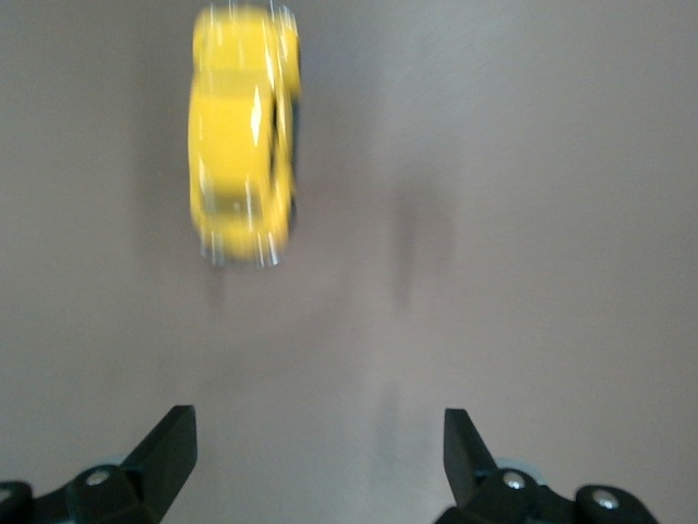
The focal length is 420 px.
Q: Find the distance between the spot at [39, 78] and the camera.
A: Approx. 201 millimetres
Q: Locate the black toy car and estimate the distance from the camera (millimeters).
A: There isn't a black toy car in this view.
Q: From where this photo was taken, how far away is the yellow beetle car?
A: Approx. 156 millimetres
